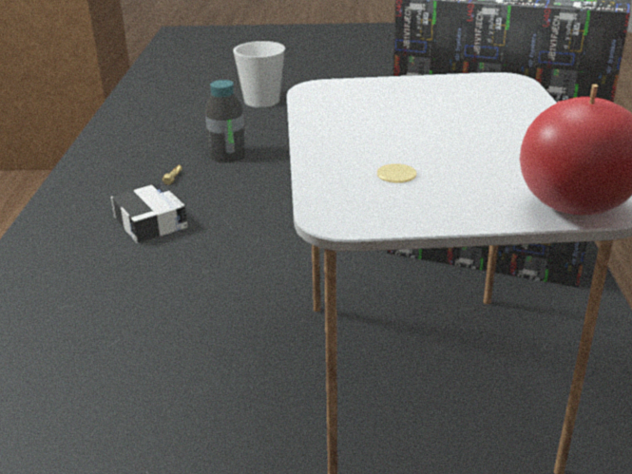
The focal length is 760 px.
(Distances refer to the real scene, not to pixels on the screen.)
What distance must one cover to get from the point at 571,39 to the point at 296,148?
283 mm

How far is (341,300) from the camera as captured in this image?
75.4 centimetres

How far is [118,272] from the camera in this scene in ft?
2.64

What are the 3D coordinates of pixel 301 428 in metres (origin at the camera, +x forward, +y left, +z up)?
(0.606, 0.011, -0.153)

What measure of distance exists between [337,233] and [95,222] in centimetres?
54.6

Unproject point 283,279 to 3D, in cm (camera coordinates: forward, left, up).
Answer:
(78.8, 3.4, -4.4)

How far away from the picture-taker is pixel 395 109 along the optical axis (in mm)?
586

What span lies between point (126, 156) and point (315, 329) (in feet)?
1.57

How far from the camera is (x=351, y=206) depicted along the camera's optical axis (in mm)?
454

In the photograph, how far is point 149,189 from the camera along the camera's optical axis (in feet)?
2.97

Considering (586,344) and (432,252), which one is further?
(432,252)

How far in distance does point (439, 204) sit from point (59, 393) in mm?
382

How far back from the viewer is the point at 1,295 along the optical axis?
0.77 meters

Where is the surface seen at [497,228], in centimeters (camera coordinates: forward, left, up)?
(42.9, -10.2, 0.5)

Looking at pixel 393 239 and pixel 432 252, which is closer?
pixel 393 239

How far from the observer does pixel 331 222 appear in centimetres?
43.8

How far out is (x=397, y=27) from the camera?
0.70 meters

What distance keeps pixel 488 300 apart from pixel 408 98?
0.24 m

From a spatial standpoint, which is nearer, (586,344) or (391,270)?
(586,344)

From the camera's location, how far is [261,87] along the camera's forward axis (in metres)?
1.19

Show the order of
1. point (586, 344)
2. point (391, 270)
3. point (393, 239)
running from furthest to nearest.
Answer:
point (391, 270) > point (586, 344) > point (393, 239)

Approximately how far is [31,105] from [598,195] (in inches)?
95.24

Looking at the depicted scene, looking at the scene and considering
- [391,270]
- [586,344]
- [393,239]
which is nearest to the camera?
[393,239]
